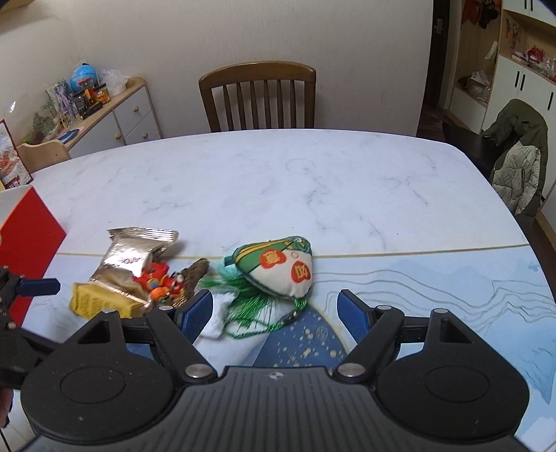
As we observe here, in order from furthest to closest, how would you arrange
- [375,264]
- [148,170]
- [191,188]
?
[148,170] > [191,188] > [375,264]

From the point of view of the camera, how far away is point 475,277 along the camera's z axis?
22.8 cm

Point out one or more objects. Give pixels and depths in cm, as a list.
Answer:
- tasselled pouch (278, 268): 21.1 cm

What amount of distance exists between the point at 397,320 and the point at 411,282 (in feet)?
0.603

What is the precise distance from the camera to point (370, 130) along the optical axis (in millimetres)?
1085

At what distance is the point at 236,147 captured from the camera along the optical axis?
1.400ft

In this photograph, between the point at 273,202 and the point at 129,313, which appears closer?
the point at 129,313

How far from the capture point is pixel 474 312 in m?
0.202

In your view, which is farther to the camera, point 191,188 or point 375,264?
point 191,188

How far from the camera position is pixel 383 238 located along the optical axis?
0.909 ft

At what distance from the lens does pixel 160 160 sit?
42.8 cm

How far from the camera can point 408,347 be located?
0.597 ft

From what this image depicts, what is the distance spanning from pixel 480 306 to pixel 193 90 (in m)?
1.171

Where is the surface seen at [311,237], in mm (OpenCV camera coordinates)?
(39, 6, 286)

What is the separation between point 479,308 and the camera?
0.666 ft

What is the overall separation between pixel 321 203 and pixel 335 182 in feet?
0.160

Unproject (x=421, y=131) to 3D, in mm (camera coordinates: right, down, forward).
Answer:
(1105, -763, 1643)

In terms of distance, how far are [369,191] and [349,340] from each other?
0.665 feet
